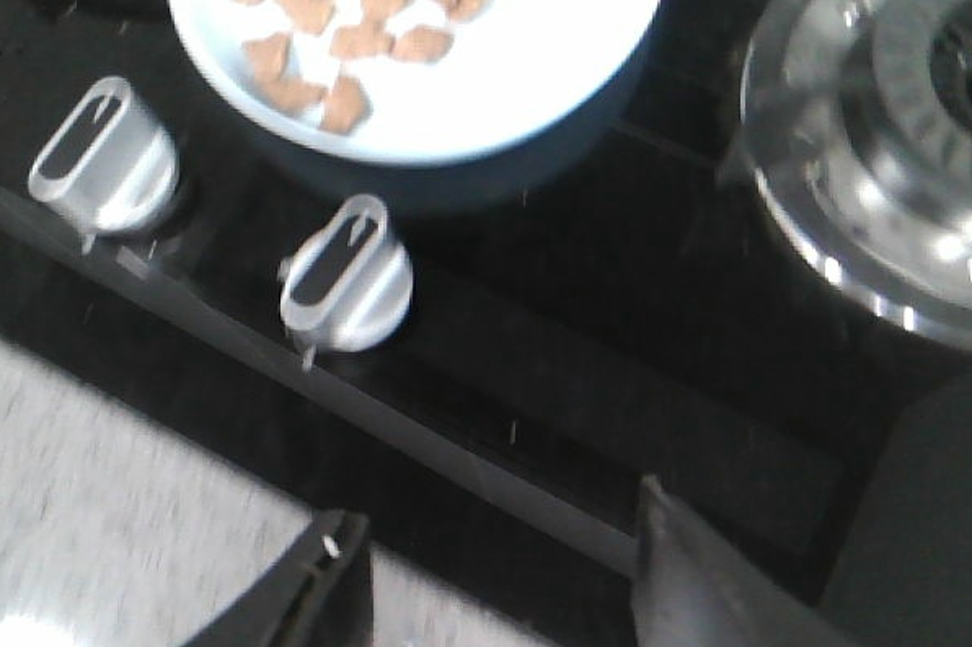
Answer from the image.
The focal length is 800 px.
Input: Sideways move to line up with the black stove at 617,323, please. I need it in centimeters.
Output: right 4.2 cm
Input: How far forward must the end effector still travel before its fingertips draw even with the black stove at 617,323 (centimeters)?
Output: ~16.4 cm
